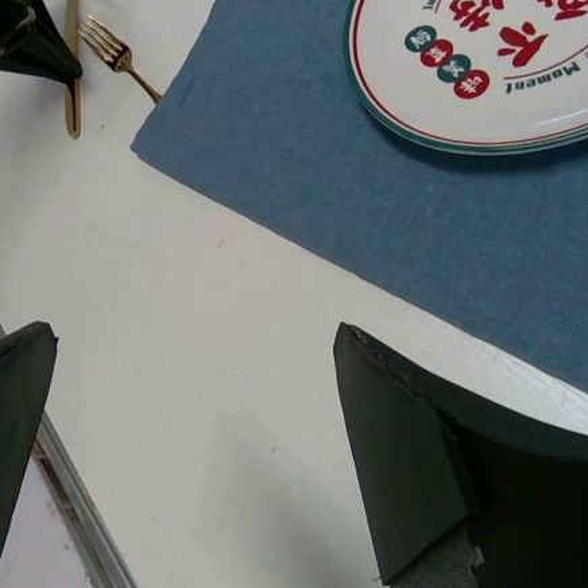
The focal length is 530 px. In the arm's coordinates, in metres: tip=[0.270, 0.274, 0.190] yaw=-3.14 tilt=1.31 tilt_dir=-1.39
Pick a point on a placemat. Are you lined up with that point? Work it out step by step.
Placemat: at (351, 177)
Where the gripper would land if lowered straight down: (385, 407)
Error right in the picture ≈ -0.005 m
Error up in the picture ≈ 0.141 m
Picture right, in the arm's axes = (cos(yaw), sin(yaw)) = (cos(-3.14), sin(-3.14)) = (-1.000, -0.002)
Picture up, in the arm's axes = (-sin(yaw), cos(yaw)) = (0.002, -1.000)
Move = error right · picture right + error up · picture up = -0.005 · (-1.000, -0.002) + 0.141 · (0.002, -1.000) = (0.005, -0.141) m
Goal = tip + move = (0.270, 0.274) + (0.005, -0.141) = (0.275, 0.133) m
Distance to move = √(0.005² + (-0.141)²) = 0.141 m
Lined up (within 0.02 m)? 0.141 ≥ 0.02, so no
